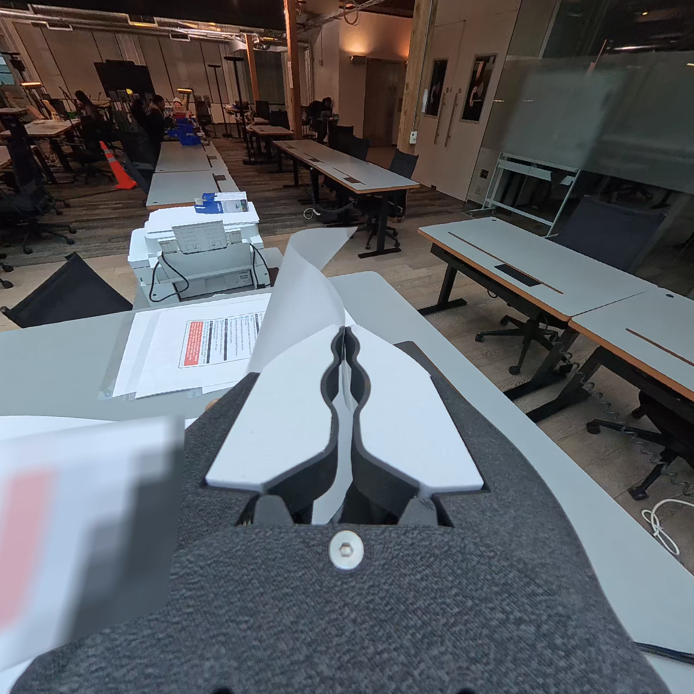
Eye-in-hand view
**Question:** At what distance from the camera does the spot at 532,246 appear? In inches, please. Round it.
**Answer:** around 77 in

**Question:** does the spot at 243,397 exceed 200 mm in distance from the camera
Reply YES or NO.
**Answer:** NO

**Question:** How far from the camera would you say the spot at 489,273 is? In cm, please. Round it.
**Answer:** around 168 cm

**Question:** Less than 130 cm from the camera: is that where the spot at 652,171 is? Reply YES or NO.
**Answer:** NO

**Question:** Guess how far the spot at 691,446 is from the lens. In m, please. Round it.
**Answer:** around 1.26 m

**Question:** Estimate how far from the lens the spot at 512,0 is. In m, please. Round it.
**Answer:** around 3.91 m

